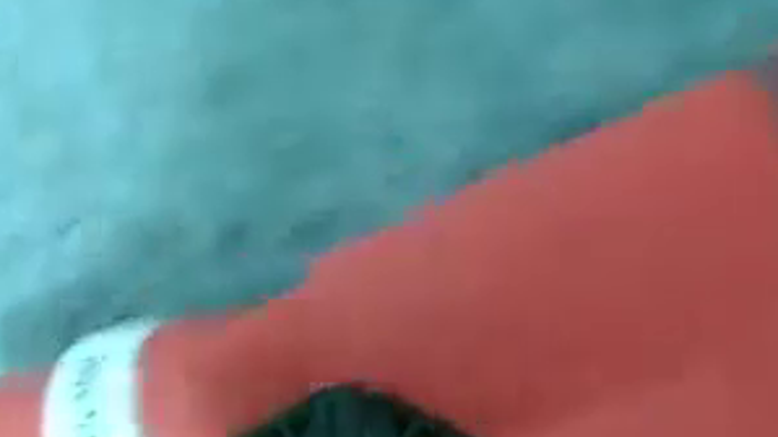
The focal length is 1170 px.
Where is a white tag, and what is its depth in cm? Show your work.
Position in the image: (89, 425)
Edges: (40, 435), (141, 433)
Size in pixels = sqrt((141 - 40)**2 + (435 - 433)**2) = 101 px
Real size ~ 1.1 cm
Distance = focal length * real size / size in pixels = 1170 * 1.1 / 101 = 12.7 cm
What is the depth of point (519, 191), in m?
0.124
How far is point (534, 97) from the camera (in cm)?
13.4
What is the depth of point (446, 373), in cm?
12.6
